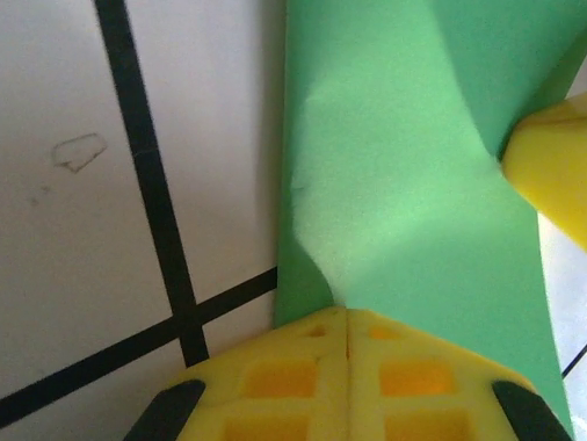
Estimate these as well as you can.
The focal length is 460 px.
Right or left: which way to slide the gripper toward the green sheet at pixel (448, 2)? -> Pretty sure it's right.
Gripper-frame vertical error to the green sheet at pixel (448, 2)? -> Move the gripper 6.0 cm up.
